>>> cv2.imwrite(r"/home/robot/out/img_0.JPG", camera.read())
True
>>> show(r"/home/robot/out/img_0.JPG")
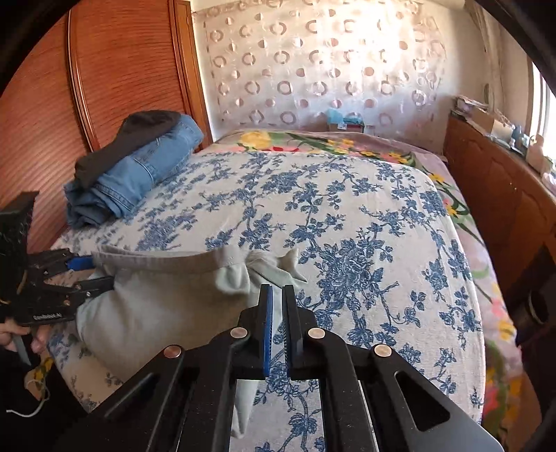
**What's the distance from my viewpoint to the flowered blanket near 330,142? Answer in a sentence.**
The flowered blanket near 330,142 appears at a camera distance of 112.5 cm.

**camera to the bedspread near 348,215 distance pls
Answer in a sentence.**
The camera is separated from the bedspread near 348,215 by 24.9 cm.

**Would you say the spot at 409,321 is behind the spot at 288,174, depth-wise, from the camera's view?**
no

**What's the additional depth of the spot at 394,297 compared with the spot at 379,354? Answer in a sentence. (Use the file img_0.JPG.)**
Subtracting the depth of the spot at 379,354 from that of the spot at 394,297 gives 10.6 cm.

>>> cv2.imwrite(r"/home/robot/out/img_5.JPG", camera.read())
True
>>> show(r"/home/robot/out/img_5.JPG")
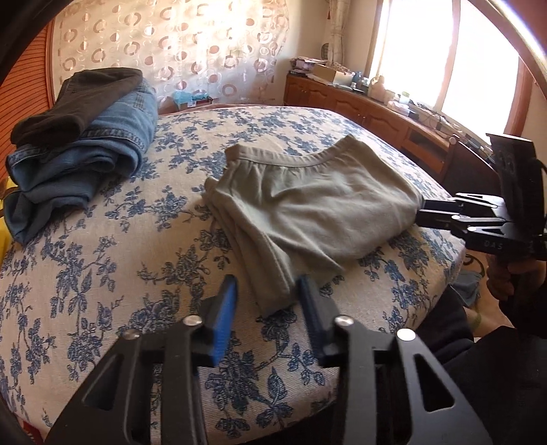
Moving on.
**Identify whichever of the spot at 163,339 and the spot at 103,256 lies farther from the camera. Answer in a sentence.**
From the camera's viewpoint, the farther of the spot at 163,339 and the spot at 103,256 is the spot at 103,256.

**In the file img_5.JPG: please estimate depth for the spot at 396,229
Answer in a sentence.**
The distance between the lens and the spot at 396,229 is 16.3 cm.

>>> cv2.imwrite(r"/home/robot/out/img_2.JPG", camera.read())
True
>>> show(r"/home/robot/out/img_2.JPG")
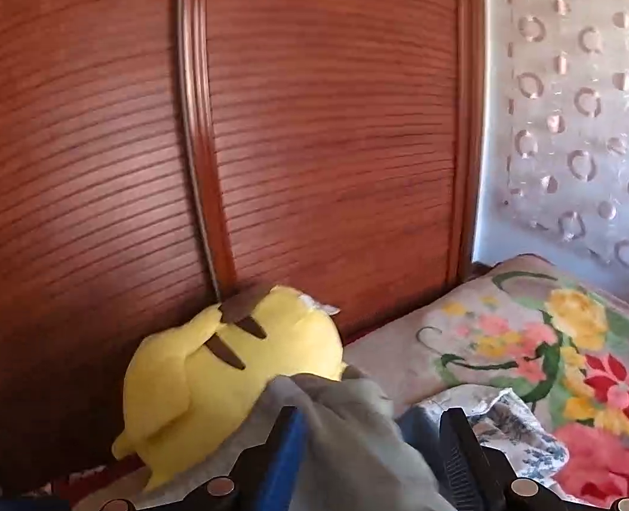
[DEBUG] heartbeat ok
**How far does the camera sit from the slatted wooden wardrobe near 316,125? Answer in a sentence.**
The range from the camera to the slatted wooden wardrobe near 316,125 is 74.0 cm.

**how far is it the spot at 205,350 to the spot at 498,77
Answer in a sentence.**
Taking depth into account, the spot at 205,350 and the spot at 498,77 are 191.3 cm apart.

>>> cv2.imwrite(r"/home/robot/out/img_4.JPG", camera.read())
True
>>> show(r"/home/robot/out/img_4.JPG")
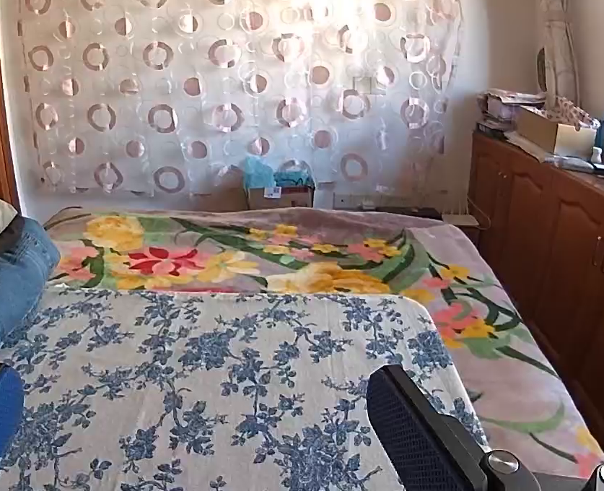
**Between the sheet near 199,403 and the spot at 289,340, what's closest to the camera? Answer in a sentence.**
Of the sheet near 199,403 and the spot at 289,340, nearest the camera position is the sheet near 199,403.

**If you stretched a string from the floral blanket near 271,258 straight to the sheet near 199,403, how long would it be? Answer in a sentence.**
A straight line from the floral blanket near 271,258 to the sheet near 199,403 would be 91.0 cm long.

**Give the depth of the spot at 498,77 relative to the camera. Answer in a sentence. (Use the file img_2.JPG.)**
The range from the camera to the spot at 498,77 is 165.6 cm.

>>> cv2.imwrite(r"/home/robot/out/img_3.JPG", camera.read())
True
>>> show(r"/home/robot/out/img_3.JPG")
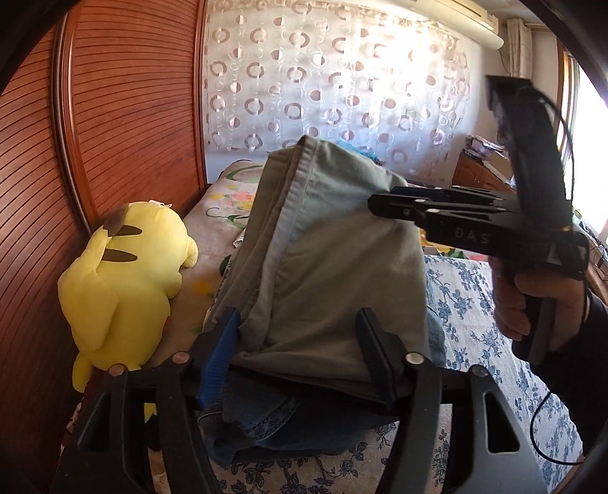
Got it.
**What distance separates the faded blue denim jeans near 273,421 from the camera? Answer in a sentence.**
The distance between the lens and the faded blue denim jeans near 273,421 is 10.1 cm.

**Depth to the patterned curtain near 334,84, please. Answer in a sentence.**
Seen from the camera, the patterned curtain near 334,84 lies at a depth of 145.5 cm.

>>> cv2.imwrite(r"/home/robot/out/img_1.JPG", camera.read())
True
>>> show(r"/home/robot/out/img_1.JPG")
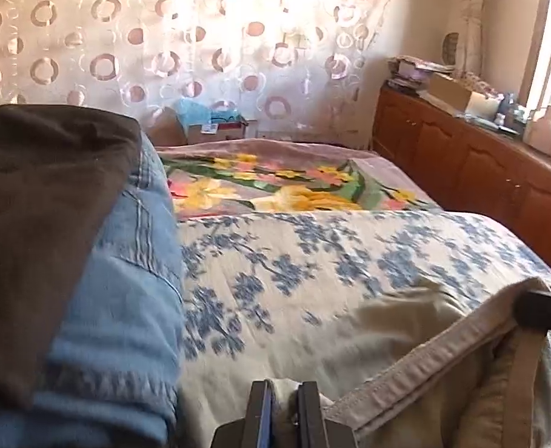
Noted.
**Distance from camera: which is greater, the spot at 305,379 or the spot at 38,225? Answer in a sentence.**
Of the two, the spot at 305,379 and the spot at 38,225, the farther is the spot at 305,379.

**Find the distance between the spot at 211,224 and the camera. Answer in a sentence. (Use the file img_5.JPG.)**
From the lens, the spot at 211,224 is about 16.4 cm away.

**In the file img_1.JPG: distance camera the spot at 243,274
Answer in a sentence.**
The distance between the lens and the spot at 243,274 is 29.2 cm.

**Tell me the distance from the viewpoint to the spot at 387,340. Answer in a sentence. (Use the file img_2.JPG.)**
Relative to the camera, the spot at 387,340 sits at a depth of 76.6 cm.

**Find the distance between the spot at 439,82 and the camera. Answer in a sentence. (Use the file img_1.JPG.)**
Seen from the camera, the spot at 439,82 lies at a depth of 178.2 cm.

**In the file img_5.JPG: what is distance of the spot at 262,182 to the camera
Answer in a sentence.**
Looking through the camera, the spot at 262,182 is about 16.3 cm away.

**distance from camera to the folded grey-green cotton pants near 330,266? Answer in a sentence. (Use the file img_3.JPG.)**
Along the camera's viewing axis, the folded grey-green cotton pants near 330,266 are 13.8 cm out.

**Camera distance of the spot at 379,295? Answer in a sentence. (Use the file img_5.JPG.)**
Measured from the camera, the spot at 379,295 is 13.6 cm away.

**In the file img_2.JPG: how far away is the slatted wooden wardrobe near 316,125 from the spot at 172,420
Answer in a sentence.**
Taking depth into account, the spot at 172,420 and the slatted wooden wardrobe near 316,125 are 59.6 cm apart.

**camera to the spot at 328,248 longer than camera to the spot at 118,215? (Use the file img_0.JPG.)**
no

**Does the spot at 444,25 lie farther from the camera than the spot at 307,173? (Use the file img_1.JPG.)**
yes

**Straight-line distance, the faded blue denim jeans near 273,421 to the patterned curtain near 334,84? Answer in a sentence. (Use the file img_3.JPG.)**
The patterned curtain near 334,84 lies at a distance from the faded blue denim jeans near 273,421 of about 198.2 cm.

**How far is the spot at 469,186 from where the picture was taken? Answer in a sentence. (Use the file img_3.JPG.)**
From the look of it, the spot at 469,186 is 159.3 cm from the camera.

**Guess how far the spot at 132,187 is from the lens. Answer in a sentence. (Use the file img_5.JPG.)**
The camera sees the spot at 132,187 at a depth of 18.6 cm.

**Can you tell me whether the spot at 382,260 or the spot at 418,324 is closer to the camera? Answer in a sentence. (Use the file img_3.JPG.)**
Of the spot at 382,260 and the spot at 418,324, the shallower in depth is the spot at 418,324.

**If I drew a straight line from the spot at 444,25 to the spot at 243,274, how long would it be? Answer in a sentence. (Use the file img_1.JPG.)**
The spot at 444,25 and the spot at 243,274 sit about 244.6 cm from each other.

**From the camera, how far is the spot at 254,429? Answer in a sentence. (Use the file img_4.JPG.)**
The scene depth at the spot at 254,429 is 32.5 cm.

